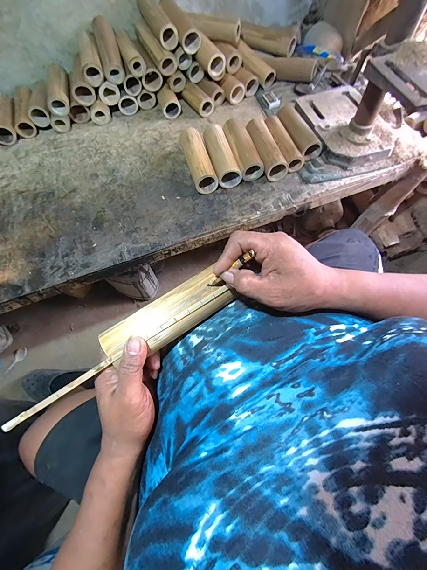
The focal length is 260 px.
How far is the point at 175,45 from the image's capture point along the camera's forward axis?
697mm

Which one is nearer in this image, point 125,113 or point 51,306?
point 125,113

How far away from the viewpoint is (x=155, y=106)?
81.6 cm

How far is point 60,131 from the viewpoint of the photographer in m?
0.766

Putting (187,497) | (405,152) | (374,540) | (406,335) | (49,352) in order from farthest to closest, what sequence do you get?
(49,352) → (405,152) → (406,335) → (187,497) → (374,540)

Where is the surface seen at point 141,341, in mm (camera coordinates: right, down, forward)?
(-76, 60, 278)

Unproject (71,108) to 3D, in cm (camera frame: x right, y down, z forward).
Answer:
(-40.9, -50.5, 75.5)

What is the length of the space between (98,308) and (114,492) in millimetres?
945

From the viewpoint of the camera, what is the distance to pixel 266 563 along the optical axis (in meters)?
0.148

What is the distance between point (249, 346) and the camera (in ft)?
0.904

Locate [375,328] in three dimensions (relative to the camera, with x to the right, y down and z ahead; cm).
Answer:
(15.9, 4.3, 25.9)

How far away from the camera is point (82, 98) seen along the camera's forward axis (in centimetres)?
74.2

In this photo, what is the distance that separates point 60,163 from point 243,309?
27.84 inches

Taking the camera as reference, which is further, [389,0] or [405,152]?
[389,0]

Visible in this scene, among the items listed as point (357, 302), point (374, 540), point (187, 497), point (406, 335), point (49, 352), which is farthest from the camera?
point (49, 352)

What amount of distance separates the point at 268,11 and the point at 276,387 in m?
1.160

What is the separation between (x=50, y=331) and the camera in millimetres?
1088

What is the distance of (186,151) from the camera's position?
66.4cm

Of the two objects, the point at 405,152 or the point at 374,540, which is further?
the point at 405,152

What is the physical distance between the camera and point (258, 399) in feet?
0.770

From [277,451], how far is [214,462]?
5.4 centimetres

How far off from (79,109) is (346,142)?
746 millimetres

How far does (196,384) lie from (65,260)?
1.572ft
